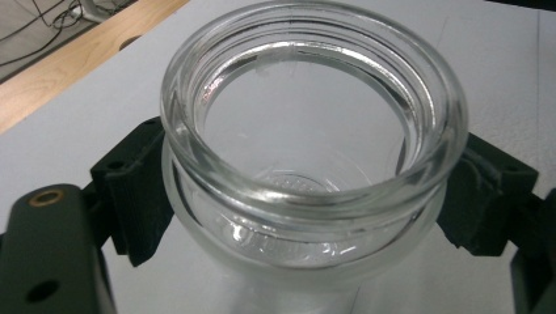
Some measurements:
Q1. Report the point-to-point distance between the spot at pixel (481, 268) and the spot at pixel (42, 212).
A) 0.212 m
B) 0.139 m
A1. A) 0.212 m

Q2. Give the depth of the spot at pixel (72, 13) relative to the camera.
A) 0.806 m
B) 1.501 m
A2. B) 1.501 m

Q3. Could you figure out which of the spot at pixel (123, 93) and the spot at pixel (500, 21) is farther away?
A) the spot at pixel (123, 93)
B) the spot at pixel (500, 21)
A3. B) the spot at pixel (500, 21)

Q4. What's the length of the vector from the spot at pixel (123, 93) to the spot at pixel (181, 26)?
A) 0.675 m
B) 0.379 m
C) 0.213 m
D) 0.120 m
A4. D) 0.120 m

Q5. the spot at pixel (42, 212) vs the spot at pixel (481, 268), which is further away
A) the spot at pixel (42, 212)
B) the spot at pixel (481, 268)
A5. B) the spot at pixel (481, 268)

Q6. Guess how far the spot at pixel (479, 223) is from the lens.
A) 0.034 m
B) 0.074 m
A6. B) 0.074 m

